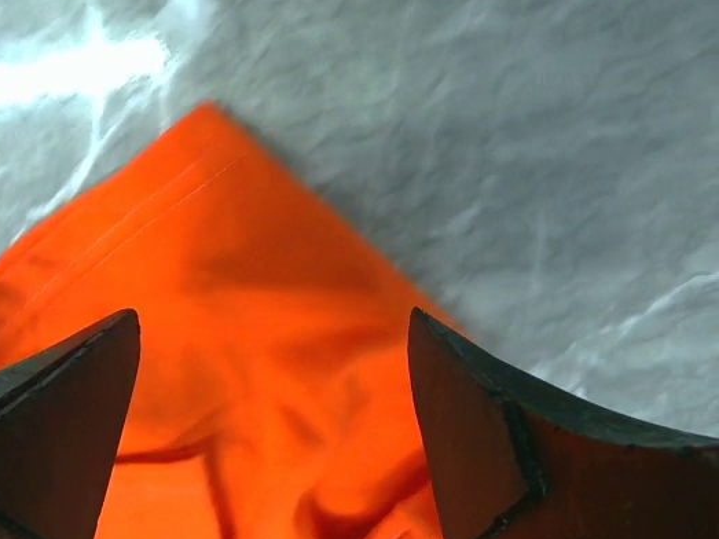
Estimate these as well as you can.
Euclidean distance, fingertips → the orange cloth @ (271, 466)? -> 6.5 cm
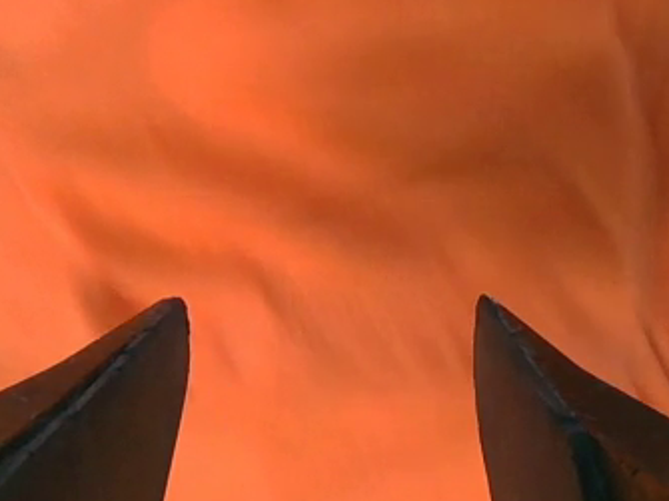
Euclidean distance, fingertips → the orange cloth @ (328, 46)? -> 7.0 cm
